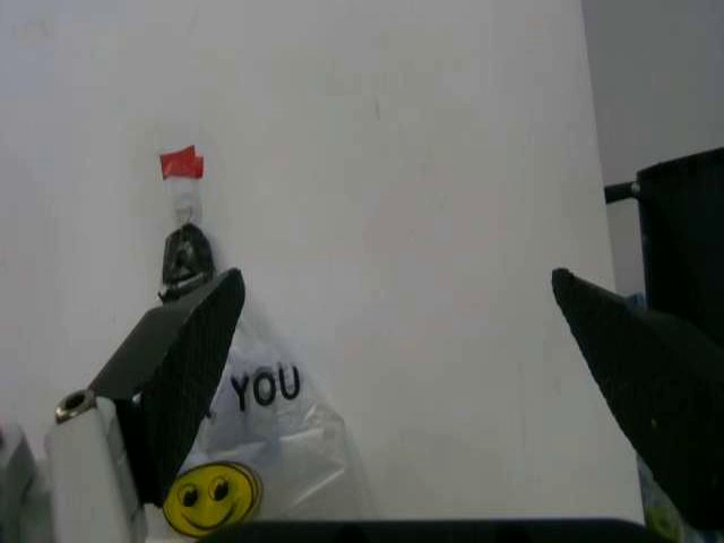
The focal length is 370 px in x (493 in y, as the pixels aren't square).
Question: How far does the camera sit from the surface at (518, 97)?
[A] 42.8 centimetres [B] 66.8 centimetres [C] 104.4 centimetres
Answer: A

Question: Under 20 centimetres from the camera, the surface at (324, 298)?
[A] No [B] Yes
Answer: A

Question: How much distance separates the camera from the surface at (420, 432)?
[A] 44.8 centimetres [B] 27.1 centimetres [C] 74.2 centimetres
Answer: A

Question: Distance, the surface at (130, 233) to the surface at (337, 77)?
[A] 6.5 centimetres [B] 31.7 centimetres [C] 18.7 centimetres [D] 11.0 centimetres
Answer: B

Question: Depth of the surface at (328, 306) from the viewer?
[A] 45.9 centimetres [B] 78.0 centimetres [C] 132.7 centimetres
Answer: A

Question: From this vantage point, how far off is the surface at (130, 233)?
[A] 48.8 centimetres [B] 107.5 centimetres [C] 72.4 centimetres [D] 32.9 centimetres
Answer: A

